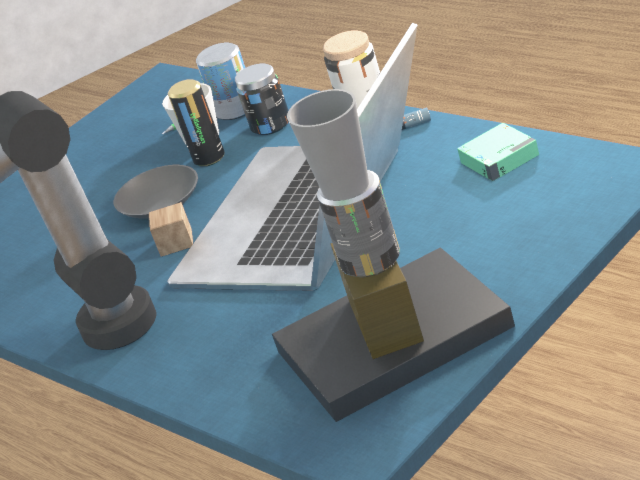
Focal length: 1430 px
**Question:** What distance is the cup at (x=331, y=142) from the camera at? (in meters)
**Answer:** 1.57 m

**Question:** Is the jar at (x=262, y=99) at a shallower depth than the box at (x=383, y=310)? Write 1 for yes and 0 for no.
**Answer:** 0

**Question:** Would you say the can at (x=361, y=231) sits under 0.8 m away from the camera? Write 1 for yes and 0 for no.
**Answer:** 0

